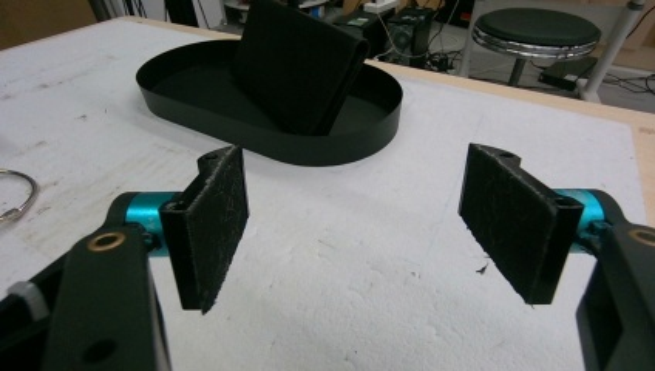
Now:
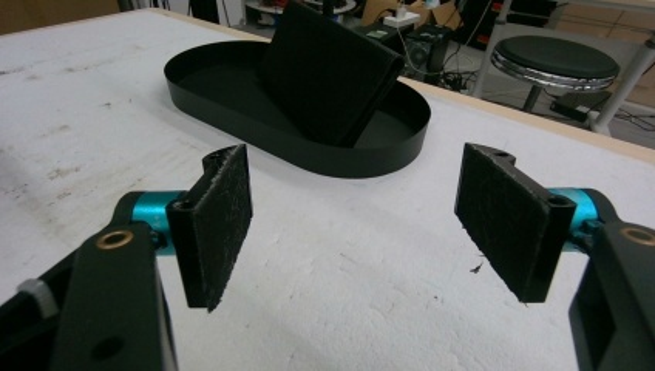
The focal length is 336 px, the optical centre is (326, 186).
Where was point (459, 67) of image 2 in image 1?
[444, 47]
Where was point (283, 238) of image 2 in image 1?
[261, 231]
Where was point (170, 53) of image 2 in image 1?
[142, 59]
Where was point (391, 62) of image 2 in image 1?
[355, 47]
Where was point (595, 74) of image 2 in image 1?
[577, 41]
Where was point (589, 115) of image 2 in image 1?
[577, 83]
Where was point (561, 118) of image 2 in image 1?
[549, 89]
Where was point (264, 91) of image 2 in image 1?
[240, 89]
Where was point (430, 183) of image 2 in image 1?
[406, 163]
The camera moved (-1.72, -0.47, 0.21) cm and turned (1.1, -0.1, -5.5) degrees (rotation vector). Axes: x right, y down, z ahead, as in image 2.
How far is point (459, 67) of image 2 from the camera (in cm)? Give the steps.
In image 1: (444, 47)
Lens distortion: small
Without the rotation = (444, 47) rotated by (-1.1, 0.1, 5.5) degrees = (456, 66)
Parallax in x = 456 - 459 = -3 px, too small to triangulate
Estimated depth ~ 221.9 cm
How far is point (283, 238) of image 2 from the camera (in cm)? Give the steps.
In image 1: (261, 231)
Lens distortion: small
Without the rotation = (261, 231) rotated by (-1.1, 0.1, 5.5) degrees = (257, 231)
Parallax in x = 257 - 283 = -26 px
Pixels from centre = 257 - 326 = -69 px
Depth = (focal length * move right - pixels from centre * move ahead) / parallax = (336 * (-1.72) - (-69) * 0.21) / (-26) = (-577.92 - (-14.49)) / (-26) = -563.43 / (-26) = 21.7 cm
